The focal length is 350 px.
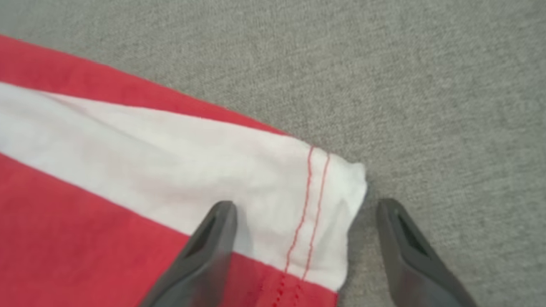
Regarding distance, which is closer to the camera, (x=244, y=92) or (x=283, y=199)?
(x=283, y=199)

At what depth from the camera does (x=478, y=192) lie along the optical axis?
0.09 metres

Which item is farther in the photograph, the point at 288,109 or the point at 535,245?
the point at 288,109

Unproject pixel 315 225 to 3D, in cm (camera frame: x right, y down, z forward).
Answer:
(1.2, 2.0, 9.6)

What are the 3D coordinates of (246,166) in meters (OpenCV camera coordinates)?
(-0.008, 0.004, 0.112)

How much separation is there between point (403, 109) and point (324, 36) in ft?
0.14

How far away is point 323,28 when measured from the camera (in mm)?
133

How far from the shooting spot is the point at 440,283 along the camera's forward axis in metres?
0.07

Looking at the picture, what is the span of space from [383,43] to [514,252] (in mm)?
77

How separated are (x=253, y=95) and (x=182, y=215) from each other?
0.05 m

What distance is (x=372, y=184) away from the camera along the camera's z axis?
0.10 m

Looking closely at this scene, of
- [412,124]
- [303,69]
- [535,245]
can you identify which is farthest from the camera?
[303,69]

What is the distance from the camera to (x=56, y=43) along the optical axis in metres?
0.19

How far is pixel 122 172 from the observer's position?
12.5cm

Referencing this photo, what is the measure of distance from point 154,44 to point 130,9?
35 millimetres

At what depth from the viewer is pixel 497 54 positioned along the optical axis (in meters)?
0.10

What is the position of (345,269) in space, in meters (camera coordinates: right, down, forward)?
(0.020, 0.032, 0.093)

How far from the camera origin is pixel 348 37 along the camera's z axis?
12.7cm

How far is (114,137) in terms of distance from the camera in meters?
0.13

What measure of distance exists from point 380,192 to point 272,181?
0.105 ft

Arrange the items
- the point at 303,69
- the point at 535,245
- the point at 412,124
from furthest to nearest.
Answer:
the point at 303,69 → the point at 412,124 → the point at 535,245

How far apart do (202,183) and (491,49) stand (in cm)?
10.0

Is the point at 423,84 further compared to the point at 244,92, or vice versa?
the point at 244,92
